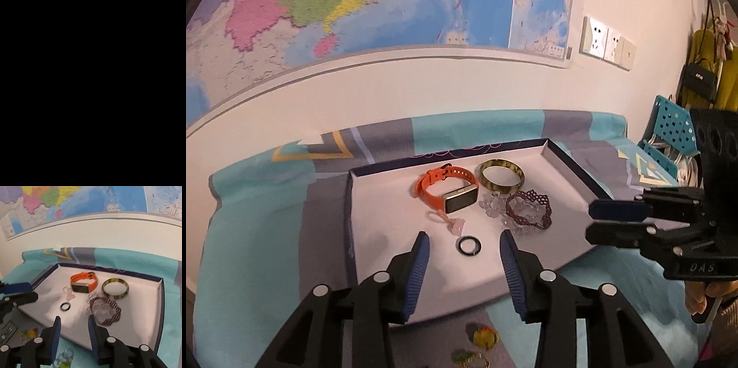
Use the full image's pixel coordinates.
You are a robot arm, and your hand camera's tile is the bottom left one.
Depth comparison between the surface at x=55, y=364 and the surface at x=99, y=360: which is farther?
surface at x=55, y=364
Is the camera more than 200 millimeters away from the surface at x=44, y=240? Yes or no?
yes
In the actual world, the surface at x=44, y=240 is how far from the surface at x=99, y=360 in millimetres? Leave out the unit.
483
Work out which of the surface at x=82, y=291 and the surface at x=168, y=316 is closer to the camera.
surface at x=168, y=316
